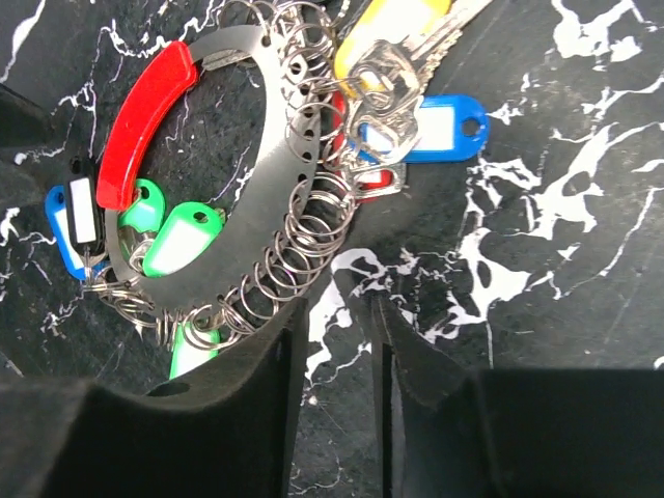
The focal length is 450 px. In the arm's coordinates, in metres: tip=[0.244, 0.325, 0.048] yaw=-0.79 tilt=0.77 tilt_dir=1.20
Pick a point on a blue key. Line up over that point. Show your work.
Blue key: at (446, 113)
Where the gripper would land: (368, 284)
Error right in the image ≈ 0.030 m
Error up in the image ≈ 0.063 m
Image right, in the arm's axes = (cos(yaw), sin(yaw)) = (cos(-0.79), sin(-0.79)) = (0.704, -0.710)
Image up, in the arm's axes = (-sin(yaw), cos(yaw)) = (0.710, 0.704)
Move = error right * image right + error up * image up = 0.030 * (0.704, -0.710) + 0.063 * (0.710, 0.704) = (0.066, 0.023) m
Goal = tip + move = (0.244, 0.325) + (0.066, 0.023) = (0.310, 0.348) m
Distance to move = sqrt(0.066^2 + 0.023^2) = 0.070 m
Lined up already (within 0.02 m)? 0.070 >= 0.02, so no
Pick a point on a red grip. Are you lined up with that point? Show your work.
Red grip: at (168, 77)
Where the gripper would land: (368, 284)
Error right in the image ≈ -0.080 m
Error up in the image ≈ 0.081 m
Image right, in the arm's axes = (cos(yaw), sin(yaw)) = (cos(-0.79), sin(-0.79)) = (0.704, -0.710)
Image up, in the arm's axes = (-sin(yaw), cos(yaw)) = (0.710, 0.704)
Move = error right * image right + error up * image up = -0.080 * (0.704, -0.710) + 0.081 * (0.710, 0.704) = (0.001, 0.114) m
Goal = tip + move = (0.244, 0.325) + (0.001, 0.114) = (0.245, 0.439) m
Distance to move = sqrt(0.001^2 + 0.114^2) = 0.114 m
Lined up (within 0.02 m)? 0.114 >= 0.02, so no
